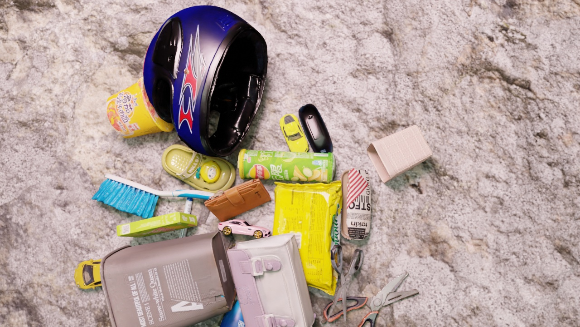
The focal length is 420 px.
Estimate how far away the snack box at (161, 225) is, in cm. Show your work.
Edge pixels: (116, 233), (196, 216)
Real span ≈ 18.5 cm
Apparent span = √((196 − 116)² + (233 − 216)²) = 82 px
Depth = focal length × real span / apparent span = 420 × 18.5 / 82 = 94.8 cm
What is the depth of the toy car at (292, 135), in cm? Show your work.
Edge pixels: (286, 114), (302, 152)
Real span ≈ 9.9 cm
Apparent span = √((302 − 286)² + (152 − 114)²) = 41 px
Depth = focal length × real span / apparent span = 420 × 9.9 / 41 = 101.4 cm
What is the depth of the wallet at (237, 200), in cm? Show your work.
Edge pixels: (211, 212), (265, 187)
Real span ≈ 13.3 cm
Apparent span = √((265 − 211)² + (212 − 187)²) = 60 px
Depth = focal length × real span / apparent span = 420 × 13.3 / 60 = 93.1 cm
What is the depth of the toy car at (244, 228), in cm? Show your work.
Edge pixels: (217, 225), (270, 231)
Real span ≈ 12.2 cm
Apparent span = √((270 − 217)² + (231 − 225)²) = 53 px
Depth = focal length × real span / apparent span = 420 × 12.2 / 53 = 96.7 cm
